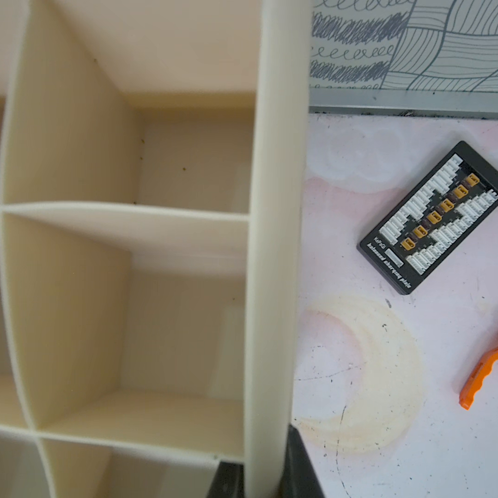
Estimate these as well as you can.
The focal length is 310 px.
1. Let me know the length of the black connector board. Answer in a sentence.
It's 5.7 inches long.
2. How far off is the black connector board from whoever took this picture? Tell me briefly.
Estimated at 12.1 inches.
